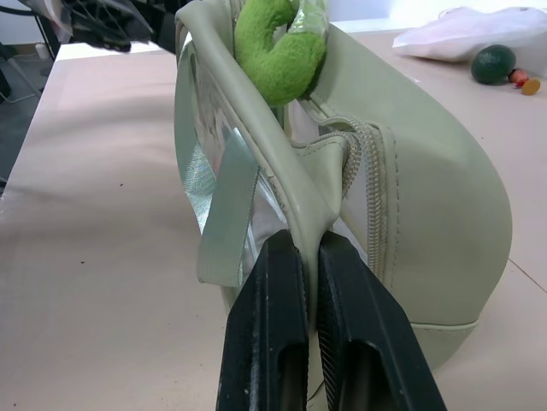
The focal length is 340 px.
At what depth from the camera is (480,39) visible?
55.5 cm

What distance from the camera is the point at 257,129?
0.322ft

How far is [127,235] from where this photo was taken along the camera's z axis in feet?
0.90

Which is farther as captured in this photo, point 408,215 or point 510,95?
point 510,95

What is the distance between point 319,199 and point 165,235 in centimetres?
21.1

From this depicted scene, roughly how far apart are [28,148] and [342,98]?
39.5cm

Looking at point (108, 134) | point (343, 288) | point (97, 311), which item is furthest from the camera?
point (108, 134)

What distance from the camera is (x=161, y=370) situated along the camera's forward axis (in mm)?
192

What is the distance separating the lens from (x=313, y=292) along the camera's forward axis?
0.251 ft

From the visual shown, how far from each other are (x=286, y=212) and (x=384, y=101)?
0.06m

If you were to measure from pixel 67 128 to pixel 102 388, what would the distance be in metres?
0.34

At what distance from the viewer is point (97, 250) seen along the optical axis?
261 mm

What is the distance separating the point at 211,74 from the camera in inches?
4.58

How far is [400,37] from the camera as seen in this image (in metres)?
0.62

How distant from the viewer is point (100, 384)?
18.6 centimetres

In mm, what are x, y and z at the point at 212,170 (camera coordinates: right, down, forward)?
(-31, -19, 185)

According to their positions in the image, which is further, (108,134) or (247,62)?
(108,134)

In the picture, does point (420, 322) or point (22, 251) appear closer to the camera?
point (420, 322)

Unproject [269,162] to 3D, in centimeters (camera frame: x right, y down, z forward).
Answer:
(0.0, -1.2, 9.3)

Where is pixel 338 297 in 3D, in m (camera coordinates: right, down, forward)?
(0.013, 0.018, 0.066)

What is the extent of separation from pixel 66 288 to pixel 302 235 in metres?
0.22

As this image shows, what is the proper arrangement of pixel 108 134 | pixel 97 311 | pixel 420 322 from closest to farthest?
pixel 420 322 → pixel 97 311 → pixel 108 134

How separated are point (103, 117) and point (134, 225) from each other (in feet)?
0.74
